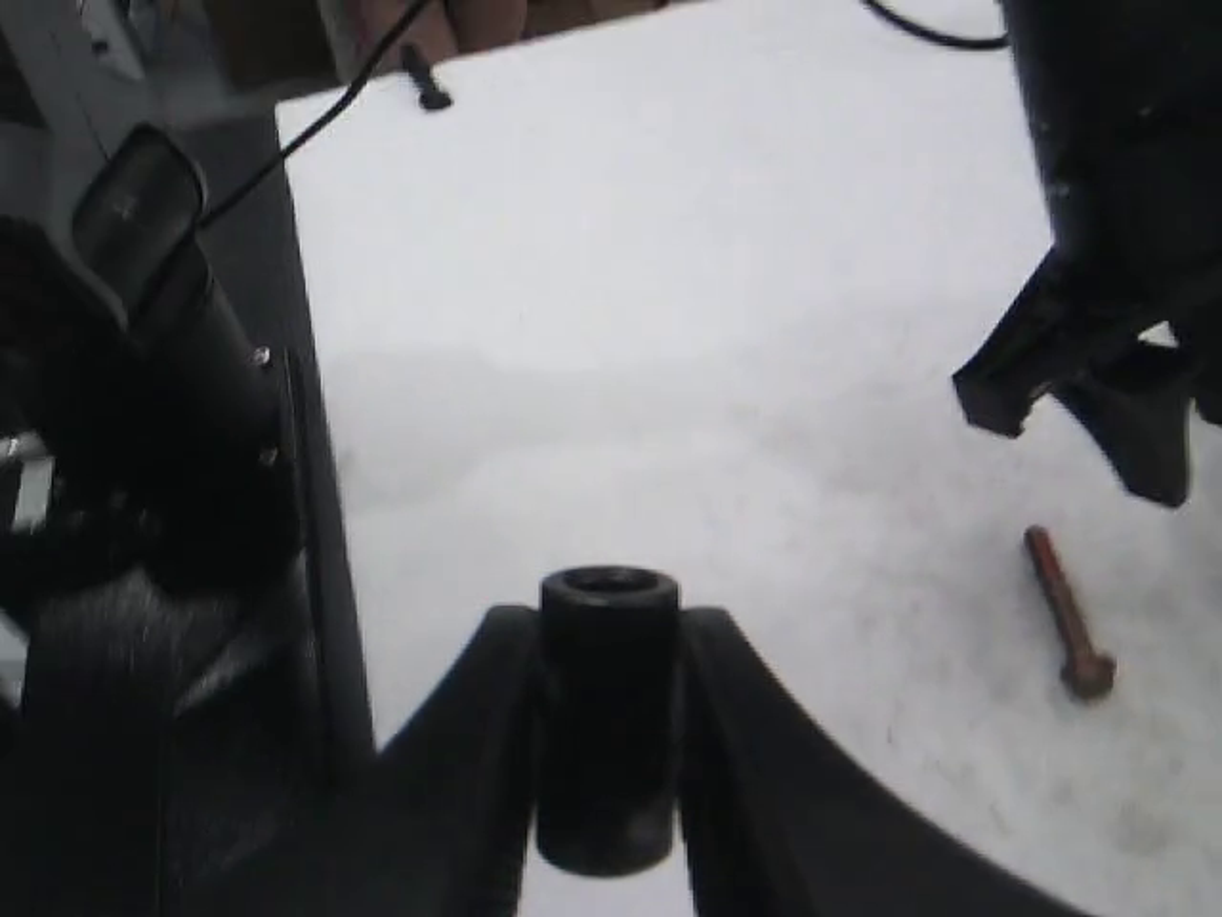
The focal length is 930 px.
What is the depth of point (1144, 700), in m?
0.36
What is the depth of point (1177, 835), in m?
0.33
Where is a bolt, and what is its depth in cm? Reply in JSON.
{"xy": [1064, 612], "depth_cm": 38.2}
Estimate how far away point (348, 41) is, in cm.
188.1
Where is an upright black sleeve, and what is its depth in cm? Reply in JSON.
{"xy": [606, 705], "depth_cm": 10.5}
